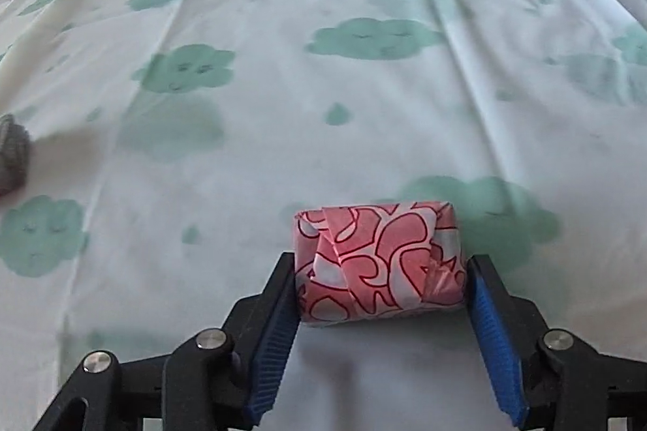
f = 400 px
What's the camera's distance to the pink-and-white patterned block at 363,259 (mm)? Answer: 105 millimetres
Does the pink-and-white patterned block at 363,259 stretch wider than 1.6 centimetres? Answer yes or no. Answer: Yes
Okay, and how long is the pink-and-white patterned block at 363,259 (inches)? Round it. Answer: 2 inches
